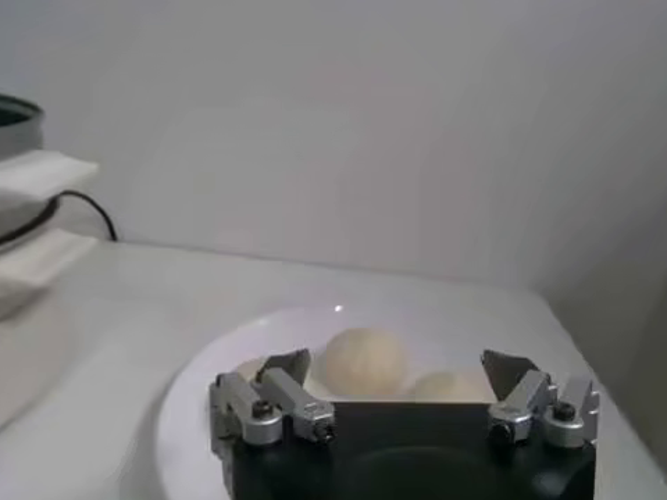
Operator: distance camera the spot at 478,307
A) 22.4 inches
B) 35.1 inches
Robot: A)
Operator: I'd like to know the distance between the spot at 75,459 and the spot at 188,195.
A) 29.8 inches
B) 6.4 inches
C) 13.8 inches
Robot: C)
Operator: what depth is the spot at 512,213 at
A) 6.1 inches
B) 11.3 inches
C) 20.8 inches
D) 38.3 inches
Robot: C)
Operator: Depth estimate for the spot at 59,189, please.
A) 20.8 inches
B) 37.0 inches
C) 11.6 inches
Robot: C)
